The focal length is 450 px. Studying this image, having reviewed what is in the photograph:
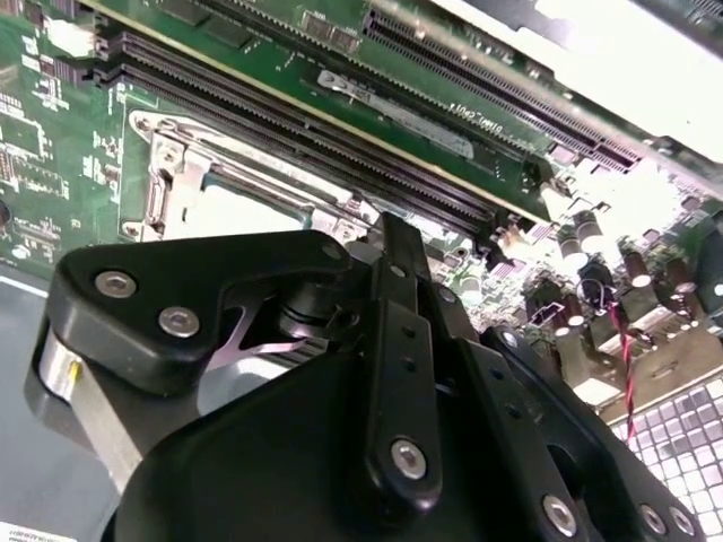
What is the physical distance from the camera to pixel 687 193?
146 mm

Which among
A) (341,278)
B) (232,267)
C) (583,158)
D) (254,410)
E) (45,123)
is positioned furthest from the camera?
(45,123)

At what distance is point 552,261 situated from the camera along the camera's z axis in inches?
6.82

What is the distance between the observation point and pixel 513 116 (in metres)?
0.137

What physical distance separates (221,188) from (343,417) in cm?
11.4

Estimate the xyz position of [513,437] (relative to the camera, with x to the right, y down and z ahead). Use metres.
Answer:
(0.026, 0.028, 0.074)

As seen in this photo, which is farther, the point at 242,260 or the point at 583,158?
the point at 583,158

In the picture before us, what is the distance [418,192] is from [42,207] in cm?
16.3

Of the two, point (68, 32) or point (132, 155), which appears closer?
point (68, 32)

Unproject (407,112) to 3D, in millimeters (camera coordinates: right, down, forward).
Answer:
(14, -44, 127)

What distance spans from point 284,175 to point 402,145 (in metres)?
0.059

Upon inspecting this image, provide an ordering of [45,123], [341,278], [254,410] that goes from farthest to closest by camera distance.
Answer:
[45,123] > [341,278] > [254,410]

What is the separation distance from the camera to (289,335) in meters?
0.107

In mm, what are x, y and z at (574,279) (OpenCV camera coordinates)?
(85, 4, 177)

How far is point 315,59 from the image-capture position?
12.6 centimetres

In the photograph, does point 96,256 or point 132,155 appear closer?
point 96,256

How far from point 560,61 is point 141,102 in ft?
0.456

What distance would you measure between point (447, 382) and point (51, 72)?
6.27 inches

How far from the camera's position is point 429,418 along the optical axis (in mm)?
71

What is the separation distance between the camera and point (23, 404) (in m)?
0.192

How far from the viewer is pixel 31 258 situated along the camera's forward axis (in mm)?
219

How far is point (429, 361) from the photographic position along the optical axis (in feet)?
0.279

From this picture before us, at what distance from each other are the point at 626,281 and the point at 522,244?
58mm
